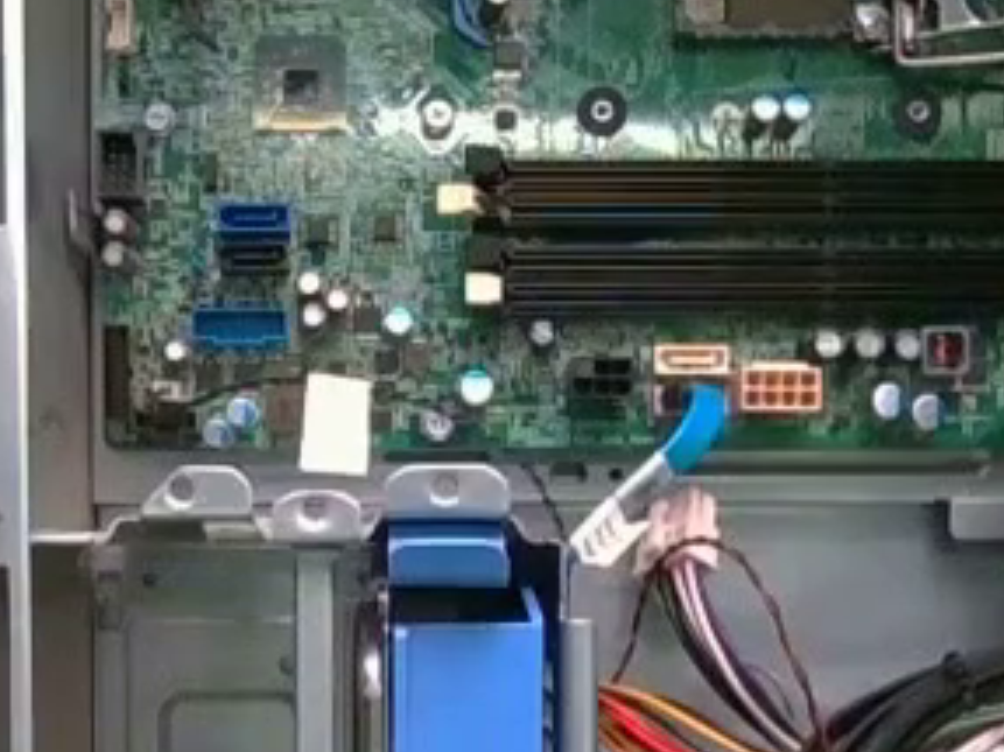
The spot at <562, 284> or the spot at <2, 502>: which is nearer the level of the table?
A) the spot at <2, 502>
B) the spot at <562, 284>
B
